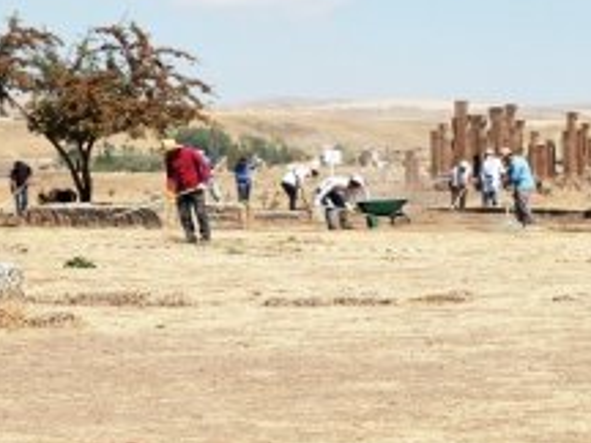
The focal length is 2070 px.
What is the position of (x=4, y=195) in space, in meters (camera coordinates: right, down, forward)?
(-7.77, -0.69, 56.10)

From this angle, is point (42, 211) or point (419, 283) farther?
point (42, 211)

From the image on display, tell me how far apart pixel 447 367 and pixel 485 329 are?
112 inches

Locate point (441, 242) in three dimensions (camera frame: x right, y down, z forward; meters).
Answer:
(2.21, 0.31, 31.11)

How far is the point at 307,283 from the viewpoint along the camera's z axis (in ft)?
74.1

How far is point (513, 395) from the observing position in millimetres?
12839

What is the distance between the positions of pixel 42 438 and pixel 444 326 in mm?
6683

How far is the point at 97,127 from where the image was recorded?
4148cm

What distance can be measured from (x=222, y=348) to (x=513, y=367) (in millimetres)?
2609

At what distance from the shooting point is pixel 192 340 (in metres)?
16.6

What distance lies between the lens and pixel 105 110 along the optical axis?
1636 inches

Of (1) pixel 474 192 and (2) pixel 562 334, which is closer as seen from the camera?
(2) pixel 562 334

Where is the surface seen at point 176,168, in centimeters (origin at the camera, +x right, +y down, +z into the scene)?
(-162, -73, 2847)

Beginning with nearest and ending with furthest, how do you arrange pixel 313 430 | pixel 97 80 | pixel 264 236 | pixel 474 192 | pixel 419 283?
pixel 313 430, pixel 419 283, pixel 264 236, pixel 97 80, pixel 474 192

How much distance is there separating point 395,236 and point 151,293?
11923 millimetres

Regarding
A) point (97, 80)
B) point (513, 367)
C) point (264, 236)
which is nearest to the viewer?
point (513, 367)

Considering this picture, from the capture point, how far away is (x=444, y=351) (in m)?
15.5

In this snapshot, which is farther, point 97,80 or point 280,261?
point 97,80

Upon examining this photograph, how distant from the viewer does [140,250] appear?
28.3 meters

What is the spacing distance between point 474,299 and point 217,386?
710 centimetres

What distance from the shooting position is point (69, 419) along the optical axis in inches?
474

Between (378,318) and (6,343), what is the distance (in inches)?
140

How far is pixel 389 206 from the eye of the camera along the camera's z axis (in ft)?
121
